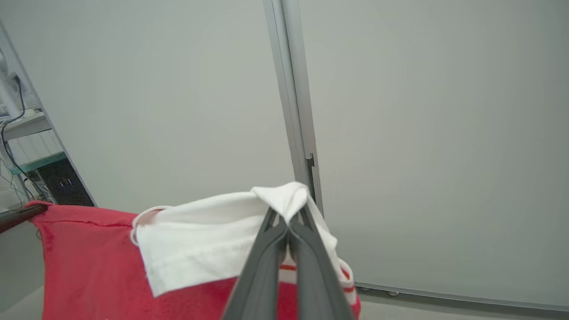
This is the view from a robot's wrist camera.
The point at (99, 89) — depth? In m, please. 0.708
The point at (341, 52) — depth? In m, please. 0.425
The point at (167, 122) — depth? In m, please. 0.651
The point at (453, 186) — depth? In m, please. 0.434
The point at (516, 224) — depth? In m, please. 0.413
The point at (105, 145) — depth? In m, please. 0.804
